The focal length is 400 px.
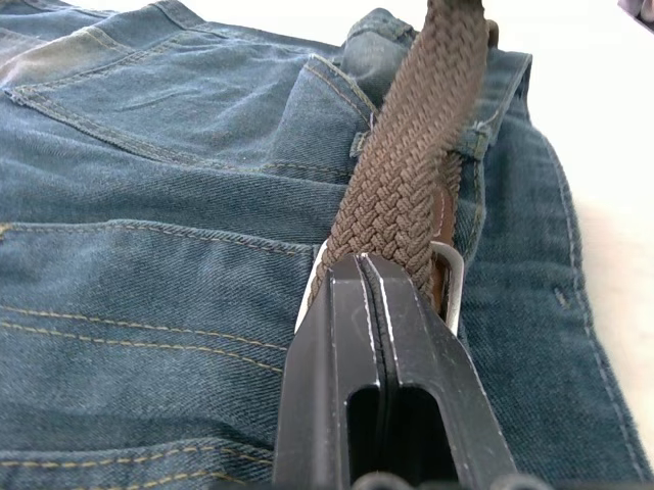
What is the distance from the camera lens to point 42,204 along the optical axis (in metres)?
0.152

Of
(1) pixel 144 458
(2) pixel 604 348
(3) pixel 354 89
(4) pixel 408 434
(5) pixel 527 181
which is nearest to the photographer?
(4) pixel 408 434

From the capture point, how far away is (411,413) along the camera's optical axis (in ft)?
0.194

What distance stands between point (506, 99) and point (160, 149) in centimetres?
16.4

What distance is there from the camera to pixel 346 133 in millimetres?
173

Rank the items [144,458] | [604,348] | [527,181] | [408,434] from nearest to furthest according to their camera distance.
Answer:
[408,434] < [144,458] < [604,348] < [527,181]

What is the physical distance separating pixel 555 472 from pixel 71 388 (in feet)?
0.408

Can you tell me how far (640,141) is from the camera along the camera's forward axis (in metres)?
0.210

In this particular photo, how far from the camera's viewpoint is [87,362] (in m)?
0.111

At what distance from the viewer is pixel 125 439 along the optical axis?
0.098 m

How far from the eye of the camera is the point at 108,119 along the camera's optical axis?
210 millimetres

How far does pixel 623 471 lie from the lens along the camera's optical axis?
3.76 inches

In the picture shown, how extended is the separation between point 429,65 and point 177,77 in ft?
0.621

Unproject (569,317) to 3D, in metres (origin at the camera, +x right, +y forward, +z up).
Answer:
(0.074, 0.123, -0.023)

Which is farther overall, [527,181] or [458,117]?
[527,181]

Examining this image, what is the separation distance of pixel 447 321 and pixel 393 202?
0.034 meters

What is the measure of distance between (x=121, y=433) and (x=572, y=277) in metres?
0.142

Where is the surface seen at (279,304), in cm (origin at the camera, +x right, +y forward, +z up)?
(-1.5, 12.1, -1.8)

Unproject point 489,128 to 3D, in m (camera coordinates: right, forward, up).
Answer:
(0.067, 0.167, 0.049)

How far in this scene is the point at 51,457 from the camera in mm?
97

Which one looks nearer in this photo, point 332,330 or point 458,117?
point 332,330

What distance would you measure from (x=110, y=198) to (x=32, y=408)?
0.250ft

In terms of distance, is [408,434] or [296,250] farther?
[296,250]
